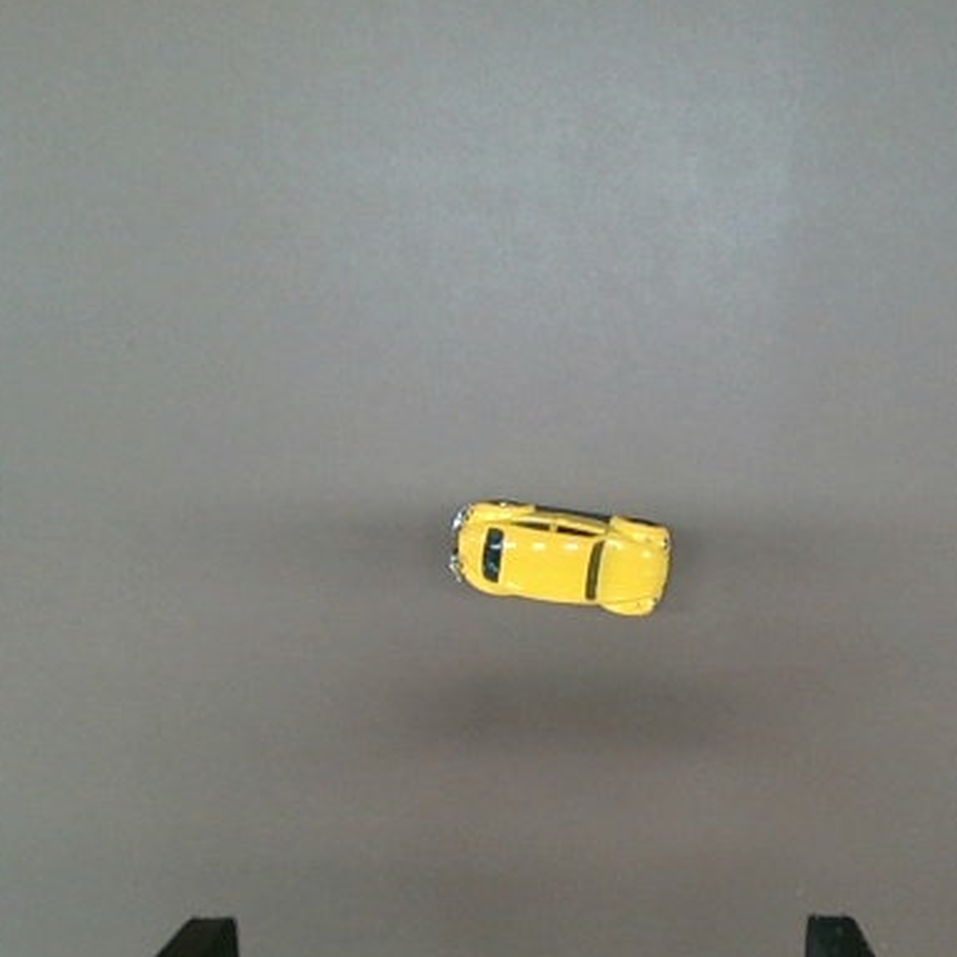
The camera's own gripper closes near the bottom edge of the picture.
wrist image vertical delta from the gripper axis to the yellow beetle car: up by 4.7 centimeters
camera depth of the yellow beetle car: 45.8 centimeters
